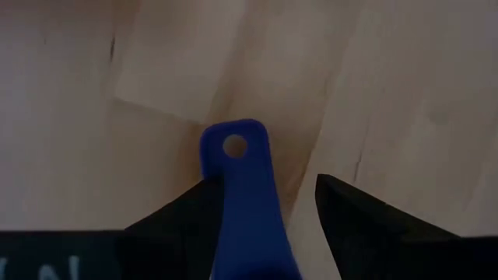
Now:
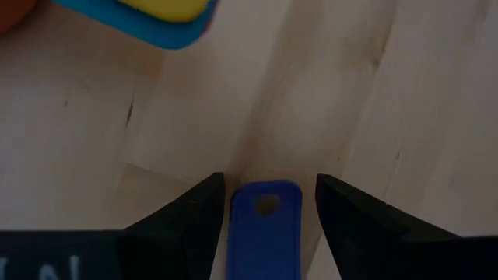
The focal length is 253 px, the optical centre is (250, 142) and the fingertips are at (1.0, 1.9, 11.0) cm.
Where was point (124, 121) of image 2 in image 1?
[107, 58]
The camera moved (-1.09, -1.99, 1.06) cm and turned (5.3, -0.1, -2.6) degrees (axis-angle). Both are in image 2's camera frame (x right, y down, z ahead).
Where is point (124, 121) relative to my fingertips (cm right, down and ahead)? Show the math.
In image 1: (107, 58)
Lens distortion: small
With the camera's turn undone = (107, 58) rotated by (-5.3, 0.1, 2.6) degrees = (115, 77)
Parallax in y = 77 - 121 = -44 px
Pixels from centre = 77 - 142 = -65 px
Depth = (focal length × move down - pixels from centre × move ahead) / parallax = (253 × (-1.99) - (-65) × 1.06) / (-44) = (-503.47 - (-68.9)) / (-44) = -434.57 / (-44) = 9.9 cm
Right of the camera = (x - centre x) × depth / focal length = (124 - 250) × 9.9 / 253 = -4.9 cm
Down from the camera = (y - centre y) × depth / focal length = (121 - 142) × 9.9 / 253 = -0.8 cm
Offset = (right, down, depth) - fingertips = (-4.9, -0.8, 9.9) - (1.0, 1.9, 11.0) = (-5.9, -2.7, -1.1) cm
Is that point where the fingertips would close? no
